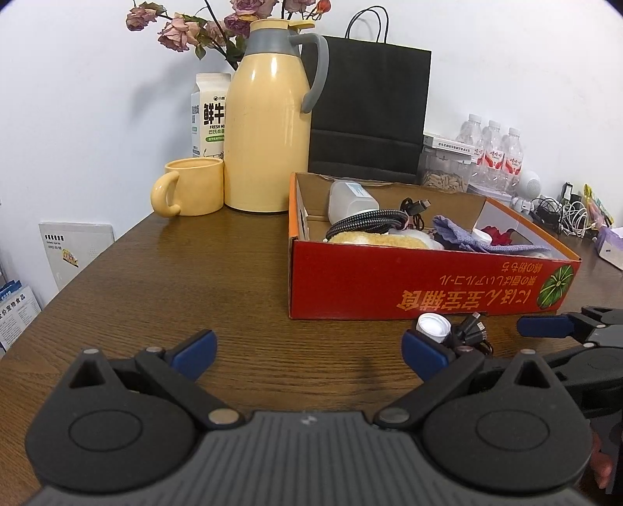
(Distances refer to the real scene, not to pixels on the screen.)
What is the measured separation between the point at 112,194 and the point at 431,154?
33.08 inches

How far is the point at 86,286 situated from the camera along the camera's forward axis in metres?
0.238

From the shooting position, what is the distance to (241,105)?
370mm

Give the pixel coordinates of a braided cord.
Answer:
(370, 224)

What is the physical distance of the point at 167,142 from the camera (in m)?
0.634

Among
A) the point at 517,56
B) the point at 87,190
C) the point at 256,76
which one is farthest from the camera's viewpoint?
the point at 87,190

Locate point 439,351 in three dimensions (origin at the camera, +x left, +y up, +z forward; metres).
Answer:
(-0.050, -0.036, 0.102)

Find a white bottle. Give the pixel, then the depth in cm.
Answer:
(351, 201), 32.9 cm

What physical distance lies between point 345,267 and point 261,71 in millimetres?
325

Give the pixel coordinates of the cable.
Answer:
(473,331)

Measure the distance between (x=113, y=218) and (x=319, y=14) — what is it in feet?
2.552

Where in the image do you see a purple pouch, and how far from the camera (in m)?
[463, 234], 0.281 m

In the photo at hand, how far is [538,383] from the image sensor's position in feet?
0.212

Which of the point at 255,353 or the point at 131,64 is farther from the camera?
the point at 131,64

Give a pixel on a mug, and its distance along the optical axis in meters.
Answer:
(193, 187), 0.397 meters

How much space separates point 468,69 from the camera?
51.4cm

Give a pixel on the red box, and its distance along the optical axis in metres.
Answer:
(428, 284), 0.217 metres

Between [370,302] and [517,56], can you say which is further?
[517,56]

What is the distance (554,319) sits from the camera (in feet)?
0.567

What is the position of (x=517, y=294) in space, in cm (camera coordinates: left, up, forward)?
(-20.4, -3.3, 23.1)

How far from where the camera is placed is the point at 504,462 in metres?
0.037

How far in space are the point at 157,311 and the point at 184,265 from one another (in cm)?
8.0

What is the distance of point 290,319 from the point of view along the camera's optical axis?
23.2 centimetres
